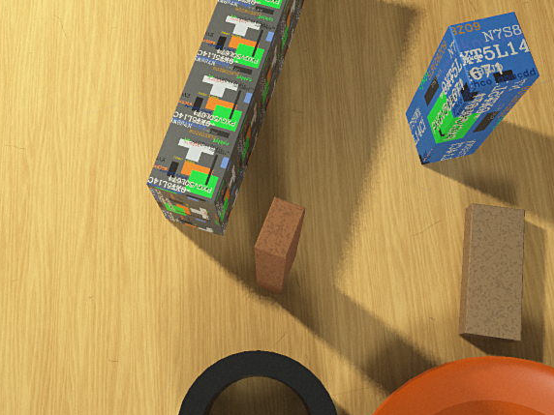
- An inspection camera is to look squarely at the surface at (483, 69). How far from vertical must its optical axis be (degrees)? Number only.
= 0
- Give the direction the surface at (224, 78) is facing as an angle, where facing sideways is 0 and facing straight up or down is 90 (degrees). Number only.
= 90
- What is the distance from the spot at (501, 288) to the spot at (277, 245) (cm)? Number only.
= 19.8
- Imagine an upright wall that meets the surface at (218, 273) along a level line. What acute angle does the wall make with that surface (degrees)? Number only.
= 90
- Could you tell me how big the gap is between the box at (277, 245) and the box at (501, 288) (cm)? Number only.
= 12.7
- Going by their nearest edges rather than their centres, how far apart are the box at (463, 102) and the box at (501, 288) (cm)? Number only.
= 4.4
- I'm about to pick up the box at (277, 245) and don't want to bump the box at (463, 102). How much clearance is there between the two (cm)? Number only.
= 12.7
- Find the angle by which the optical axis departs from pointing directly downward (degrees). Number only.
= 18
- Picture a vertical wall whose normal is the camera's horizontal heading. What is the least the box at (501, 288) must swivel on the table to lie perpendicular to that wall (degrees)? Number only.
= 4
